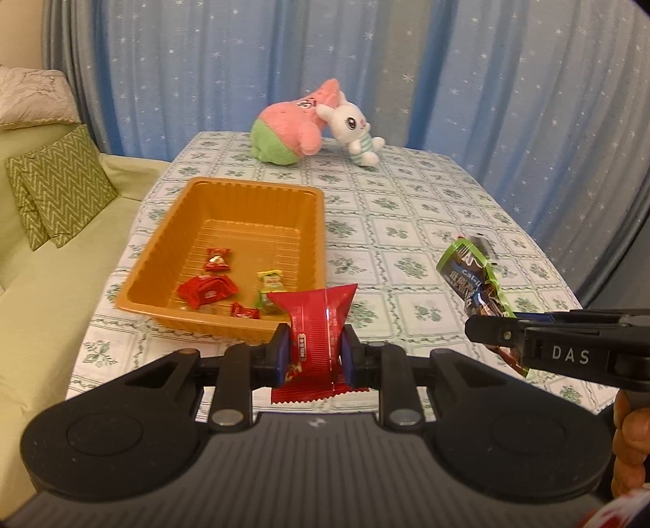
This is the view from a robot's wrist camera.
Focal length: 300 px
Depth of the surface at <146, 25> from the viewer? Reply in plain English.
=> Roughly 769 mm.
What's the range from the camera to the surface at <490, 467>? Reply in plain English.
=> Approximately 39 mm.
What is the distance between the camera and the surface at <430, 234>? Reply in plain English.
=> That's 529 mm.
